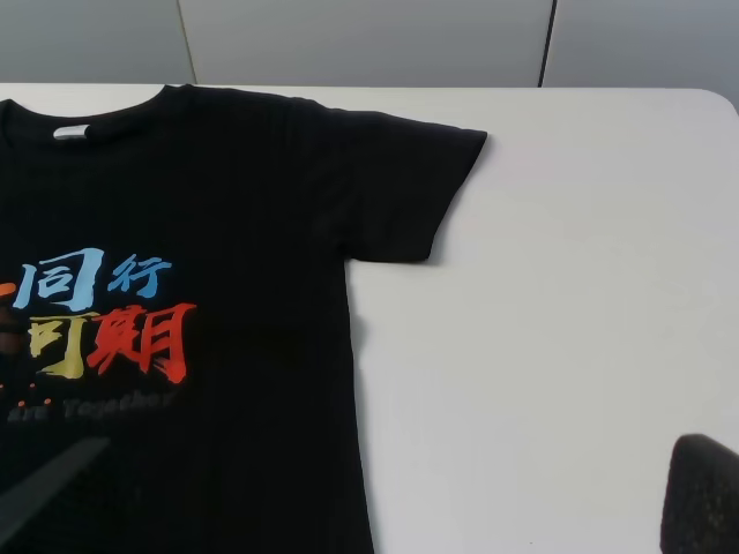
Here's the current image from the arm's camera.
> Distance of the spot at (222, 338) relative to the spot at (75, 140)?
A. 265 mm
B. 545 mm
A
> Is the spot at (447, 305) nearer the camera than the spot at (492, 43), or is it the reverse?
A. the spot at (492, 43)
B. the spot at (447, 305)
B
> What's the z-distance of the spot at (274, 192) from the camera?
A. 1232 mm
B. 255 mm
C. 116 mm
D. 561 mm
D
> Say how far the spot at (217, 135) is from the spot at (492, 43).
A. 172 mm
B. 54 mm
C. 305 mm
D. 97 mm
C
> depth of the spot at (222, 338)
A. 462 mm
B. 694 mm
A
